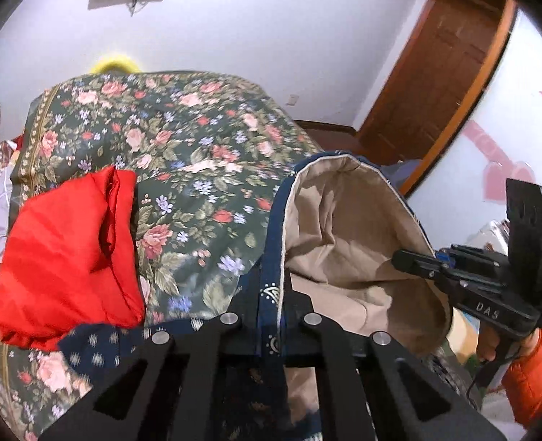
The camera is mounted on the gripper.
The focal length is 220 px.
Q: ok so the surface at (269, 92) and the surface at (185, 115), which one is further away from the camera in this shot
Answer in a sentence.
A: The surface at (269, 92) is deeper.
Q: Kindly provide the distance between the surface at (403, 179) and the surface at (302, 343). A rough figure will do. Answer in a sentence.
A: I get 161 cm.
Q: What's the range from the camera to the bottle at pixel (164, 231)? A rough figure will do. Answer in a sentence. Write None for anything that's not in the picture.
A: None
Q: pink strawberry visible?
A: no
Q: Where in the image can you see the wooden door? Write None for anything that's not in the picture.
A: (434, 81)
